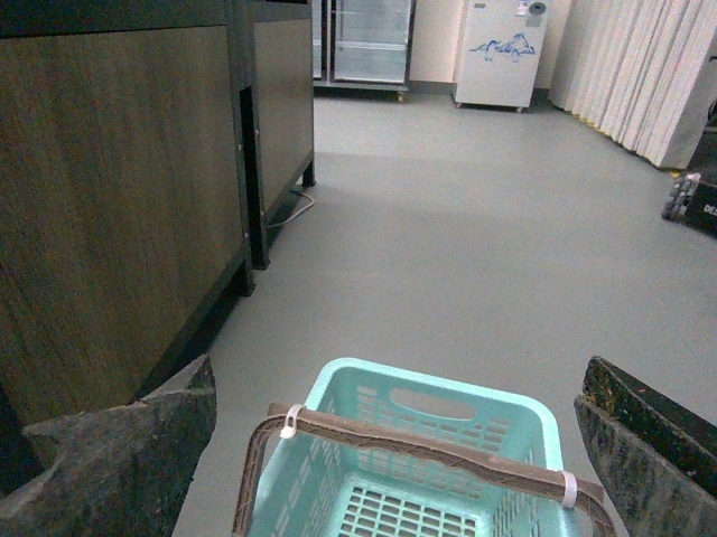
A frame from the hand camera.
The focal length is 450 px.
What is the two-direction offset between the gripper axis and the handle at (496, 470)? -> 92 mm to the right, 214 mm down
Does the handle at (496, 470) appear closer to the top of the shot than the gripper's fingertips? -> no
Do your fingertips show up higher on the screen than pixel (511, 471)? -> yes
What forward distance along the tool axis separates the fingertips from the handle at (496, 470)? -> 130 mm
